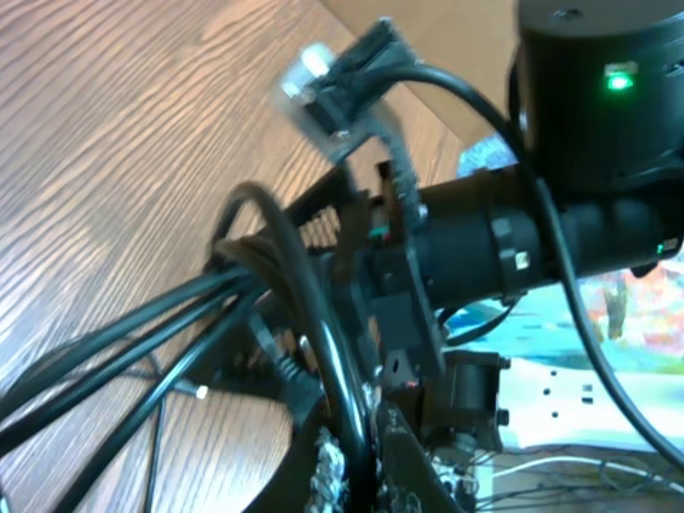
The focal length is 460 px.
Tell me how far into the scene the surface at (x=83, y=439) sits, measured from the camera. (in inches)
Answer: approximately 14 inches
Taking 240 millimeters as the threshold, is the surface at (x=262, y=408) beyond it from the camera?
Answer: yes
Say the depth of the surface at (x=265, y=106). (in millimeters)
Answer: approximately 585 millimeters
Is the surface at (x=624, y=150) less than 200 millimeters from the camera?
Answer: yes
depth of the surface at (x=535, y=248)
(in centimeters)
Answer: approximately 18 centimeters
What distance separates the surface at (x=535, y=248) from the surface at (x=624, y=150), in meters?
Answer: approximately 0.05 meters
